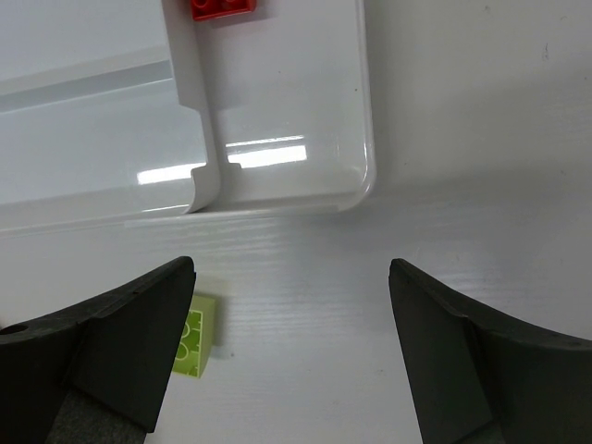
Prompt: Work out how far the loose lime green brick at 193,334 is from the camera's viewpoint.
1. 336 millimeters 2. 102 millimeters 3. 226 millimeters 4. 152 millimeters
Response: 3

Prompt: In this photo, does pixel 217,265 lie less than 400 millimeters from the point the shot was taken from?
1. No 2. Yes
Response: 2

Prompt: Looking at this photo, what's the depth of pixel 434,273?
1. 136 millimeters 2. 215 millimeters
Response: 2

